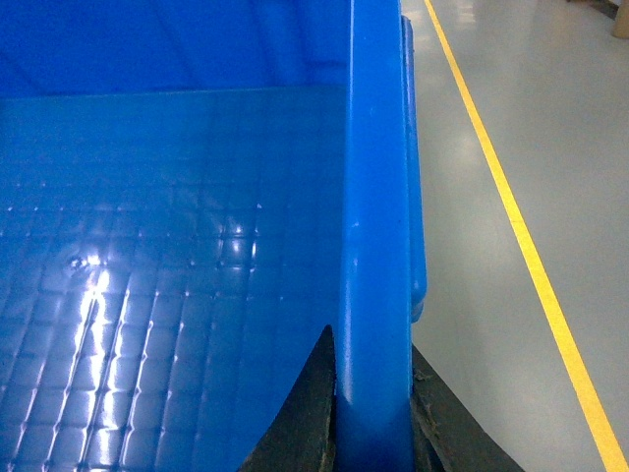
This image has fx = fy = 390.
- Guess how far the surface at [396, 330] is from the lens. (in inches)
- It's roughly 3.1 in from the lens.
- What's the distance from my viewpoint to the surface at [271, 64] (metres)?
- 0.290 m, roughly.
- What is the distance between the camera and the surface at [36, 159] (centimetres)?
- It's 31.2 cm away.
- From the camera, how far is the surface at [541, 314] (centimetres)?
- Roughly 123.4 cm from the viewpoint.
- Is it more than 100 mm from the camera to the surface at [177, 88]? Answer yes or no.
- yes
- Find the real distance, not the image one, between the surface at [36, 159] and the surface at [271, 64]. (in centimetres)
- Close to 20.1 cm.
